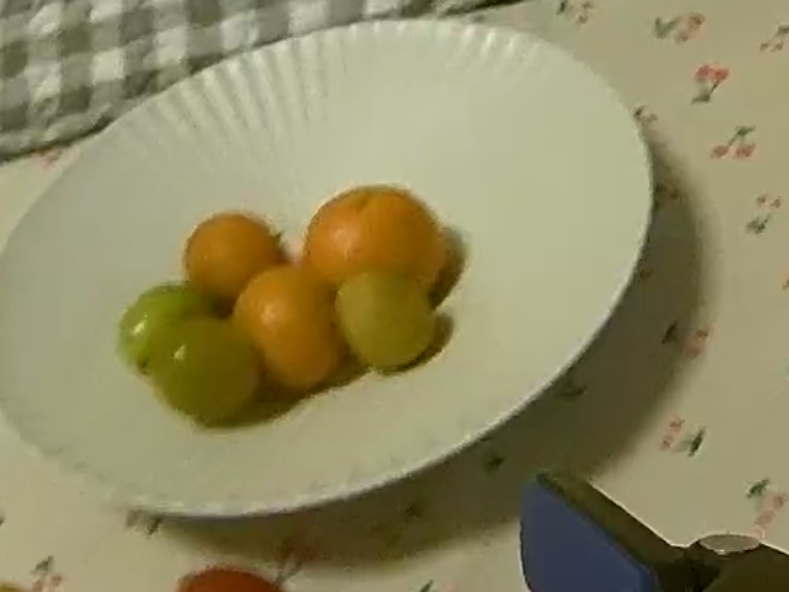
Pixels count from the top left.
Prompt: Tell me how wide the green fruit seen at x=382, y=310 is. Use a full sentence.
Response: To fit around the green fruit seen at x=382, y=310, the fingers should spread 2.7 centimeters.

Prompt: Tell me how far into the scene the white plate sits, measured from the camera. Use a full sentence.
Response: From the viewpoint of this photo, the white plate is 35.0 centimeters away.

